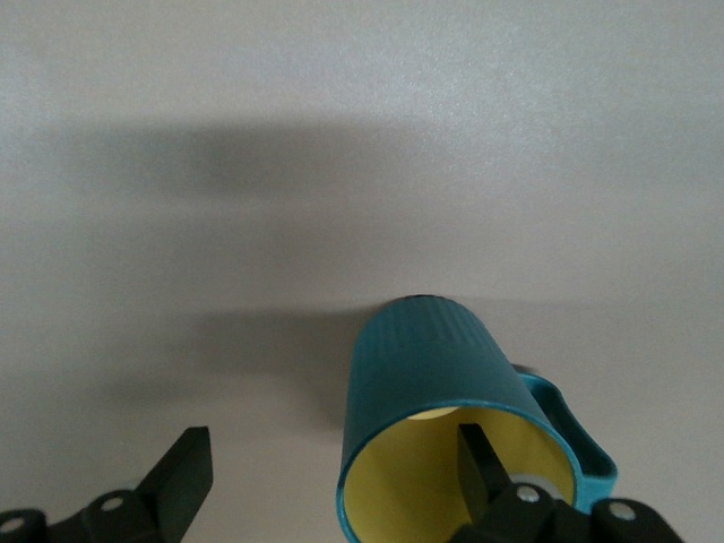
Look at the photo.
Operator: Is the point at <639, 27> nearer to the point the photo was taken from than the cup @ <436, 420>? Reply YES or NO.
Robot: YES.
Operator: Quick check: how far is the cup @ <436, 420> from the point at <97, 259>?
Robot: 185 millimetres.
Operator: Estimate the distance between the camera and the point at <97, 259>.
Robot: 208 millimetres.
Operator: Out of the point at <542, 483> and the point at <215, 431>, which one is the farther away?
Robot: The point at <215, 431>.
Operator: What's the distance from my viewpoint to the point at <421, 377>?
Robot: 152 millimetres.
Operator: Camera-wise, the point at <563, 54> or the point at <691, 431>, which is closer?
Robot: The point at <563, 54>.
